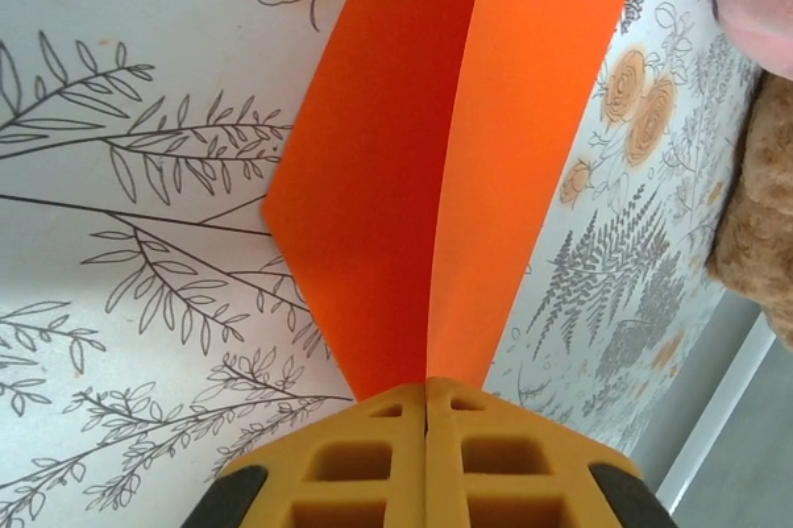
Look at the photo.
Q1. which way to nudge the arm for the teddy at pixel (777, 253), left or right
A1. Right

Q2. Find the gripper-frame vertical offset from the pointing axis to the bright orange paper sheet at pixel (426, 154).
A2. Up 4.3 cm

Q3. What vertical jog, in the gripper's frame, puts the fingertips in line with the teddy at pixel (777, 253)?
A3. Down 10.4 cm

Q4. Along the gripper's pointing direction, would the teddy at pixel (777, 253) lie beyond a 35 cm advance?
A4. No

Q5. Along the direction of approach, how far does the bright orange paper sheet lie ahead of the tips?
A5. 1.5 cm

